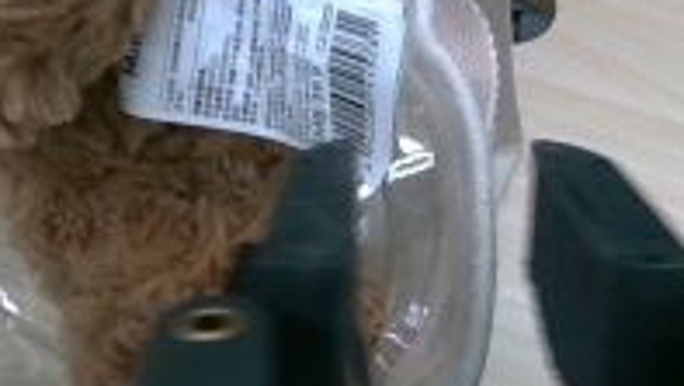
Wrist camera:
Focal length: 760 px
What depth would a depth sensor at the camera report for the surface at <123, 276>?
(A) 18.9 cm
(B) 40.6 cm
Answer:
(A)
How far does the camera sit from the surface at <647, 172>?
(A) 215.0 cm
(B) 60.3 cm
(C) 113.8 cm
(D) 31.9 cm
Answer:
(D)
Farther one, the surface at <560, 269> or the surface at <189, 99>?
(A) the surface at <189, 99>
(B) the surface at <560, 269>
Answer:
(A)
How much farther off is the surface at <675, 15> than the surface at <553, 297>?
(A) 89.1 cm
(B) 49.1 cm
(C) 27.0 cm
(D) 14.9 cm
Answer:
(C)
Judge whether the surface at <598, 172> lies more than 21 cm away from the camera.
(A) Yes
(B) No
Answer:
(B)
